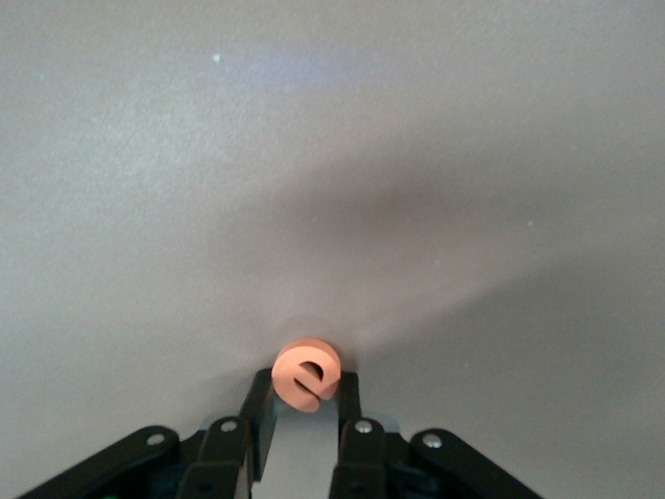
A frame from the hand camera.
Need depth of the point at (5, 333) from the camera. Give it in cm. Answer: 15.5 cm.
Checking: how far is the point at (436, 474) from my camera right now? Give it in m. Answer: 0.100 m.
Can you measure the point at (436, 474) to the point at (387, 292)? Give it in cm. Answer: 6.5 cm.
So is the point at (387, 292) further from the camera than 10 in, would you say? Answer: No.
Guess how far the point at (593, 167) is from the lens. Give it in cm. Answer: 14.0 cm.
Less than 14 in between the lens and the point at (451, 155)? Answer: Yes.
